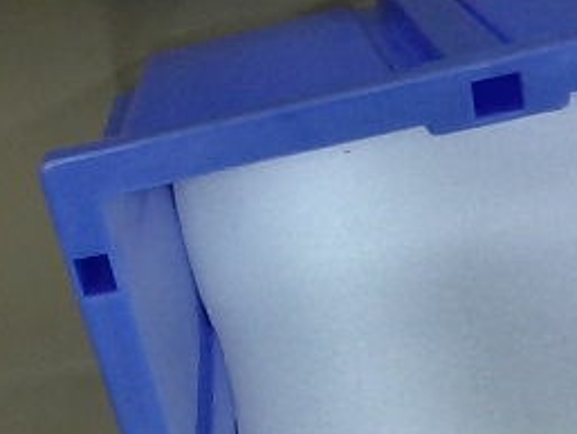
Question: At what distance from the camera does the spot at (569, 250) appear (cm)? Leave out the unit.
Answer: 36.9

Question: How far is the spot at (416, 100) to the spot at (21, 70) (cm)? Leave out the unit.
Answer: 18.2

Question: between the spot at (43, 106) and the spot at (416, 100) which is further from camera
Answer: spot at (43, 106)

Question: How far from the camera would you say the spot at (194, 426) is (cm)? Leave out the unit.
Answer: 29.2

Question: What's the distance from my viewpoint to the spot at (200, 147) (cm)? Leave out the unit.
Answer: 22.0

